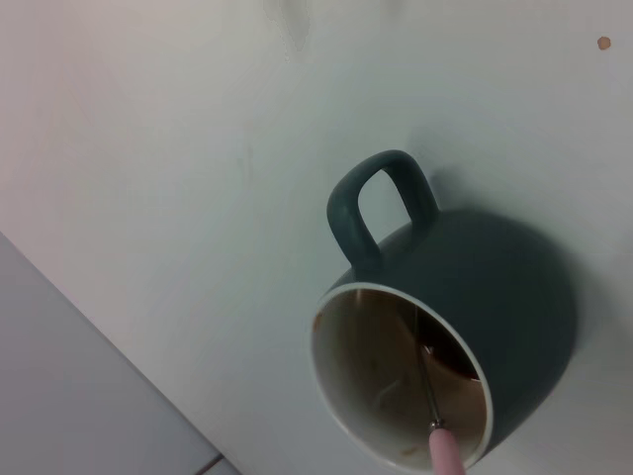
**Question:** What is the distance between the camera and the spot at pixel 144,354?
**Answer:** The camera is 50.8 centimetres from the spot at pixel 144,354.

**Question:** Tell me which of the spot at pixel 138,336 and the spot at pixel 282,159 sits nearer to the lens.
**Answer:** The closer one is the spot at pixel 282,159.

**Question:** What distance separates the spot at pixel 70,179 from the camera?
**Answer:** Roughly 48.8 centimetres from the viewpoint.

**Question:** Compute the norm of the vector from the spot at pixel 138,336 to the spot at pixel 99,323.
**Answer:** Just about 5.7 centimetres.

